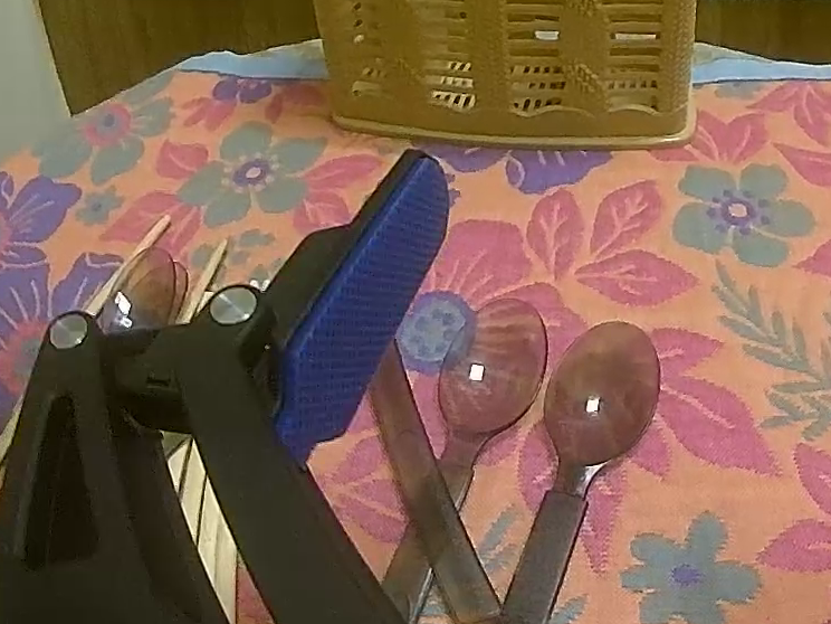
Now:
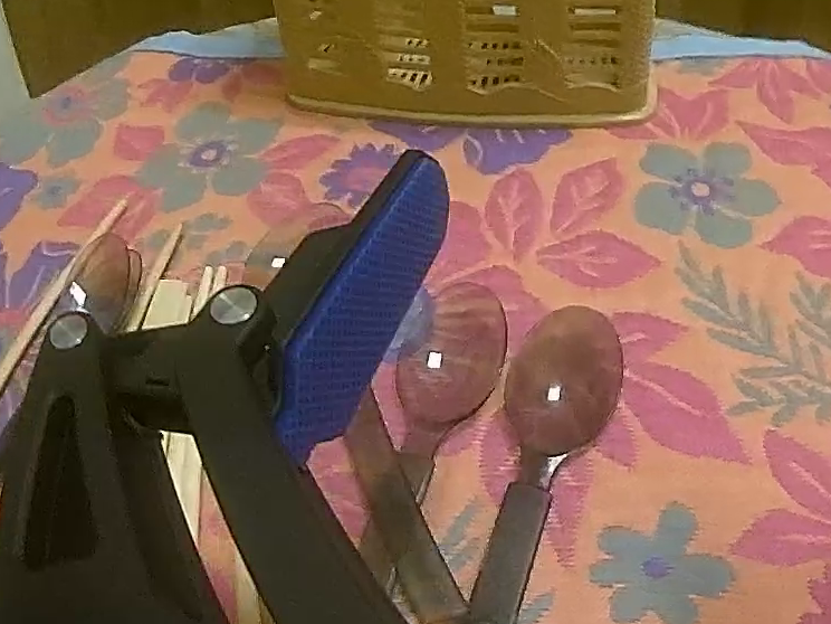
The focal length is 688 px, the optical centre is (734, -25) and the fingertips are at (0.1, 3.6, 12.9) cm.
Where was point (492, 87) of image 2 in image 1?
[534, 110]
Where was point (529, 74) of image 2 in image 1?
[571, 97]
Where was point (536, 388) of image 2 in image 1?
[574, 401]
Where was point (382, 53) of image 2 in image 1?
[426, 76]
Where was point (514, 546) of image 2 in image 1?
[549, 552]
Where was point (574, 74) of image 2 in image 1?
[615, 97]
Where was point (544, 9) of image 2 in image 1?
[585, 34]
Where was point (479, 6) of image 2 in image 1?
[522, 31]
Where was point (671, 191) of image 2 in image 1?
[709, 212]
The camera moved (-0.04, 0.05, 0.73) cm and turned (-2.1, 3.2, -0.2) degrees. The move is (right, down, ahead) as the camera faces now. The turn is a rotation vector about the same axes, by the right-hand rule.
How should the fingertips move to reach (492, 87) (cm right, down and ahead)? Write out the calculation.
Match in image 1: (534, 110)
Lens distortion: small
Corrected for the turn = (534, 110) rotated by (2.1, -3.2, 0.2) degrees = (493, 85)
Parallax in y = 85 − 87 = -2 px, too small to triangulate
Depth by eye ≈ 29.2 cm
Right of the camera ≈ -10.9 cm
Down from the camera ≈ 5.0 cm
Offset = (right, down, depth) − fingertips = (-10.9, 5.0, 29.2) − (0.1, 3.6, 12.9) = (-11.0, 1.4, 16.3) cm
Between the fingers? no
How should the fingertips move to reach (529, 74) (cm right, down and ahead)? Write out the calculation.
Match in image 1: (571, 97)
Lens distortion: small
Corrected for the turn = (571, 97) rotated by (2.1, -3.2, 0.2) degrees = (531, 72)
Parallax in x = 531 − 529 = 2 px, too small to triangulate
Depth by eye ≈ 29.3 cm
Right of the camera ≈ -9.1 cm
Down from the camera ≈ 4.4 cm
Offset = (right, down, depth) − fingertips = (-9.1, 4.4, 29.3) − (0.1, 3.6, 12.9) = (-9.2, 0.8, 16.4) cm
Between the fingers? no
